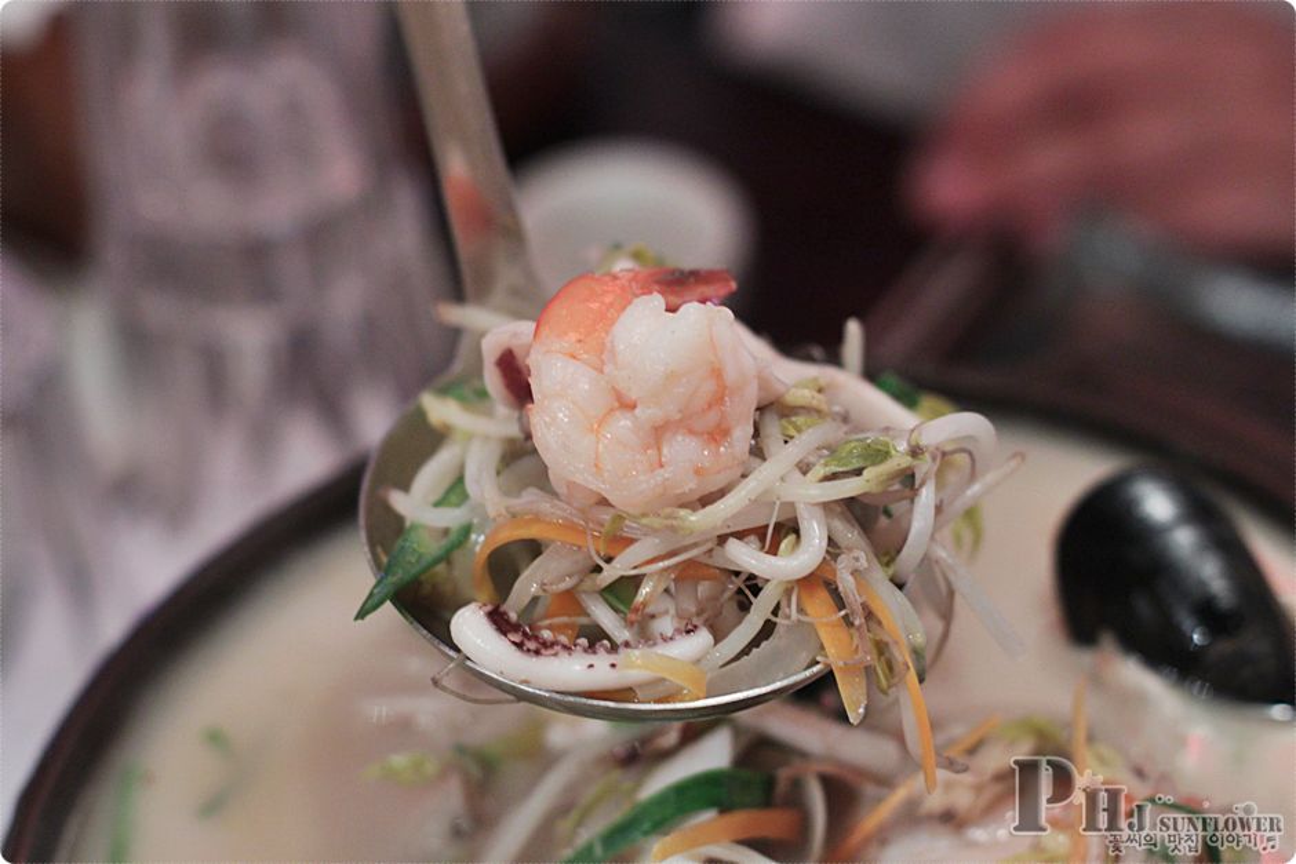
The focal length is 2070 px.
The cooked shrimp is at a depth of 0.288 m.
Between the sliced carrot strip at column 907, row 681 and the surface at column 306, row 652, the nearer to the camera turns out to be the sliced carrot strip at column 907, row 681.
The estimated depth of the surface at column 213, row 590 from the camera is 0.387 m.
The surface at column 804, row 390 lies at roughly 0.309 m from the camera.
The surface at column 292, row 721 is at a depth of 0.380 m.
